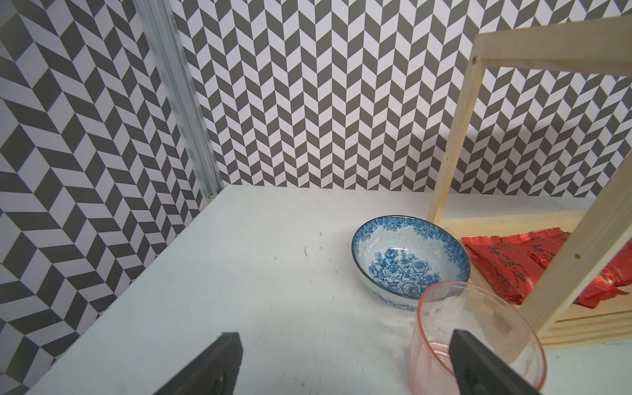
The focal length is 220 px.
Pixel (236, 359) further away than pixel (471, 92)? Write 1 for yes and 0 for no. -> 0
More than 4 inches between the camera and pixel (520, 286)? Write 1 for yes and 0 for no. -> 1
Say the depth of pixel (360, 258). (Unit: inches) -> The depth is 10.5 inches.
I need to know if pixel (584, 175) is closer than 13 inches to the camera. Write 1 for yes and 0 for no. -> 0
Report the depth value at pixel (173, 29). (Unit: inches) -> It's about 13.8 inches away.
How far back from the lens is pixel (532, 51)? (Unit: inches) -> Somewhere near 6.7 inches.
Please estimate how far pixel (236, 359) lies from pixel (520, 286). (Unit: inches) -> Around 10.3 inches, point to point.
